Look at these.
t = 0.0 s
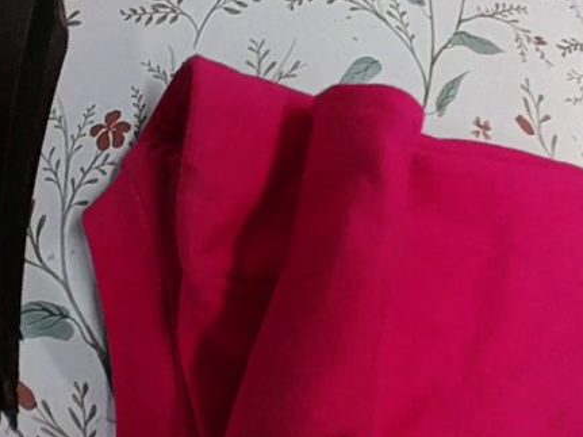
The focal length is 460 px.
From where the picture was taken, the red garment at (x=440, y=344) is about 122mm away.
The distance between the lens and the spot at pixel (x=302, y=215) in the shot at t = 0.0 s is 106mm.
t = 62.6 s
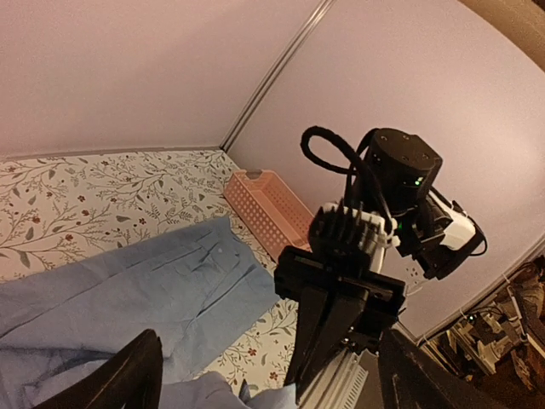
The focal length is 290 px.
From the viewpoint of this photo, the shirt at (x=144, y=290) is 450mm away.
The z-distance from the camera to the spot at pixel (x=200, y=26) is 610mm.
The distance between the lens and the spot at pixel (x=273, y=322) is 591mm.
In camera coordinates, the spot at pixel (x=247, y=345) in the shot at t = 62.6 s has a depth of 508mm.
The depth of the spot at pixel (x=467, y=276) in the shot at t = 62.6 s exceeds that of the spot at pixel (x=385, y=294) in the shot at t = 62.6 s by 552mm.
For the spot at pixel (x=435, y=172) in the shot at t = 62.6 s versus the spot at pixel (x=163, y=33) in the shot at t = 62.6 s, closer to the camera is the spot at pixel (x=435, y=172) in the shot at t = 62.6 s.
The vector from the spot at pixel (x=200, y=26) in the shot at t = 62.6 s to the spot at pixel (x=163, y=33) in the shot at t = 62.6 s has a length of 101mm.
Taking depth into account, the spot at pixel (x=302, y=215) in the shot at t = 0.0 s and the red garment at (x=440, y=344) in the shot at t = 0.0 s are 55mm apart.
